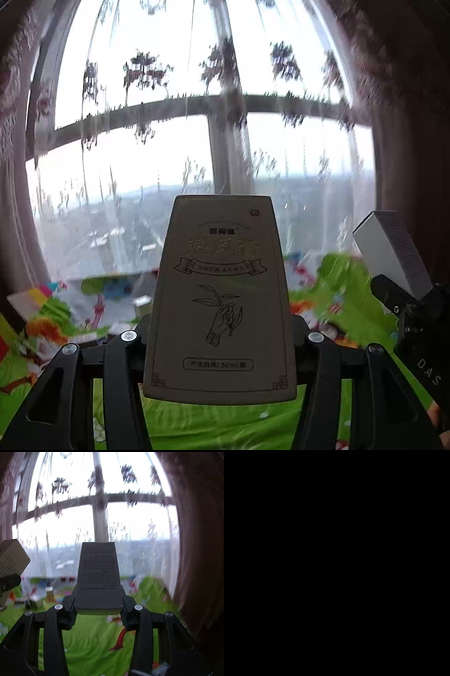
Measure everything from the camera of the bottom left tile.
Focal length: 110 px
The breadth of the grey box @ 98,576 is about 40 millimeters.
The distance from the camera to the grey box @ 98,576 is 99 millimeters.
